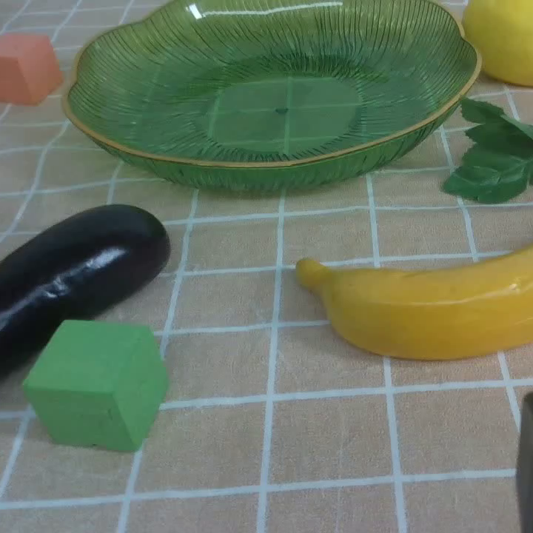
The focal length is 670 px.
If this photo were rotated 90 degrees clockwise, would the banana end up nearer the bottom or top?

Bottom

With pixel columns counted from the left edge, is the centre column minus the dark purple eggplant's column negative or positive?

Positive

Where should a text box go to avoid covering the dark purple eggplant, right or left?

Right

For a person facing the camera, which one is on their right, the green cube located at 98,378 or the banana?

The green cube

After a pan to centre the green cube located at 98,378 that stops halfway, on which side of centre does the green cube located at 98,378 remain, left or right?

Left

